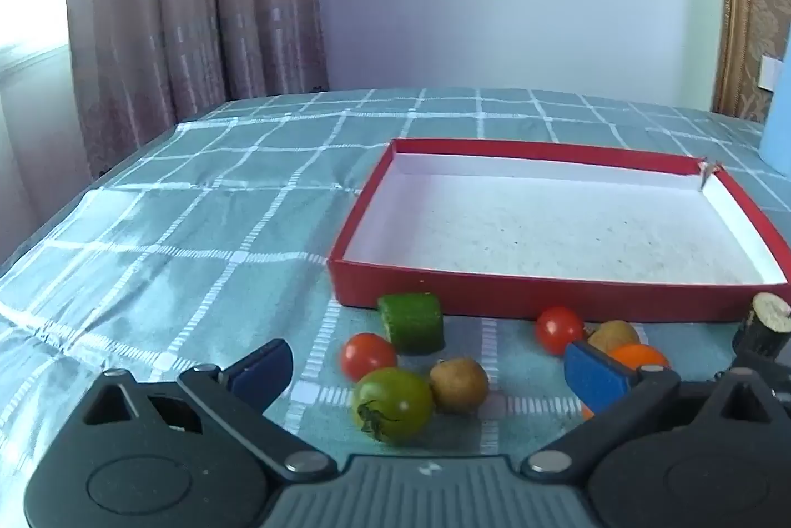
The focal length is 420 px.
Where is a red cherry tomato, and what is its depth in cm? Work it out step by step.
Location: (364, 353)
Edge pixels: (339, 364), (391, 344)
Apparent size = √((391 - 339)² + (364 - 344)²) = 56 px
True size ≈ 2.7 cm
Depth = focal length · true size / apparent size = 420 · 2.7 / 56 = 20.2 cm
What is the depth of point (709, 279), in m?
0.245
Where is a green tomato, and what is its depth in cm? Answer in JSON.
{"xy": [392, 403], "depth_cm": 15.5}
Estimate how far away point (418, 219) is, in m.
0.315
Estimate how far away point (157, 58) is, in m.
0.705
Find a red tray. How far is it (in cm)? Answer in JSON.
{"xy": [494, 228], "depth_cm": 30.1}
